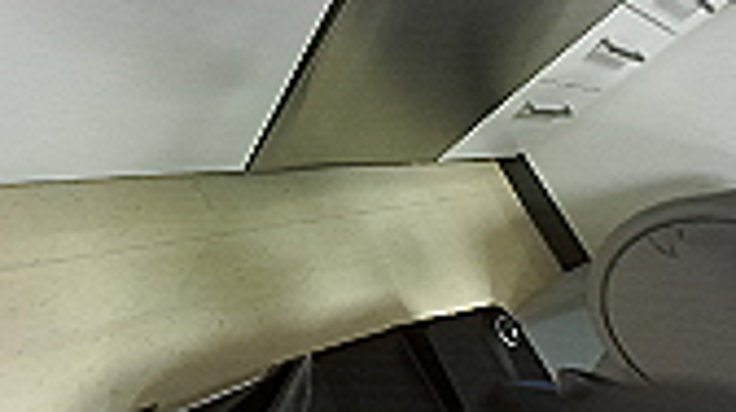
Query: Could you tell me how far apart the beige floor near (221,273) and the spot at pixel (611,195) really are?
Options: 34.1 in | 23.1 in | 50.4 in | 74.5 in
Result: 50.4 in
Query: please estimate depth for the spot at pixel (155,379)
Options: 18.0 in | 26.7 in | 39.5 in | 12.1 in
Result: 26.7 in
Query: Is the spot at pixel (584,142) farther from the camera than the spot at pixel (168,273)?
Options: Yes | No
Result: Yes
